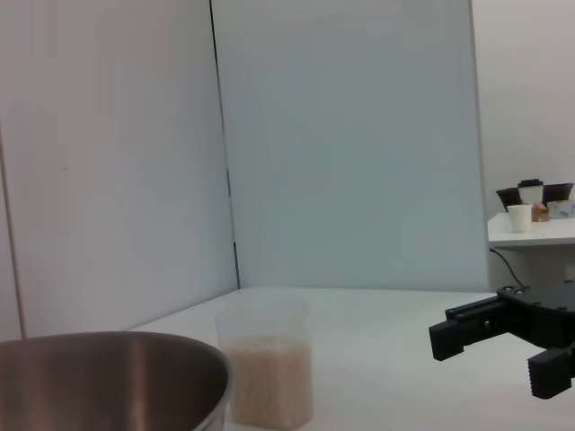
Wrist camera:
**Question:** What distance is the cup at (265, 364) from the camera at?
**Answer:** About 363 millimeters.

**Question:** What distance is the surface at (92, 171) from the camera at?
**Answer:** About 657 millimeters.

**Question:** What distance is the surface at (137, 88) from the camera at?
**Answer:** About 724 millimeters.

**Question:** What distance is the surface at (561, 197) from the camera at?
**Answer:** About 1768 millimeters.

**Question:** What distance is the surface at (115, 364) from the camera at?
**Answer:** About 320 millimeters.

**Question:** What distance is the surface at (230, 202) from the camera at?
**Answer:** About 894 millimeters.

